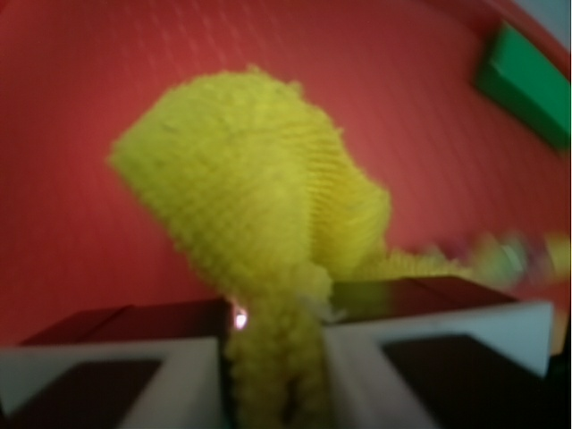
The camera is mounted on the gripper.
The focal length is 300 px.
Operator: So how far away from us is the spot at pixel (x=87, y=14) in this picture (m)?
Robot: 0.109
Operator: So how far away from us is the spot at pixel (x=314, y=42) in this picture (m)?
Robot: 0.116
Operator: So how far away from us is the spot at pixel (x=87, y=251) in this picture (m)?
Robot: 0.105
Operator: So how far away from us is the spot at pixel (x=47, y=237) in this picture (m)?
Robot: 0.104
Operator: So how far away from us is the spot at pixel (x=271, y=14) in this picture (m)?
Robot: 0.115
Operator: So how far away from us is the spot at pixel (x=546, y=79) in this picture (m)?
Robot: 0.112
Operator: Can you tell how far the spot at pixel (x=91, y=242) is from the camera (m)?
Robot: 0.105
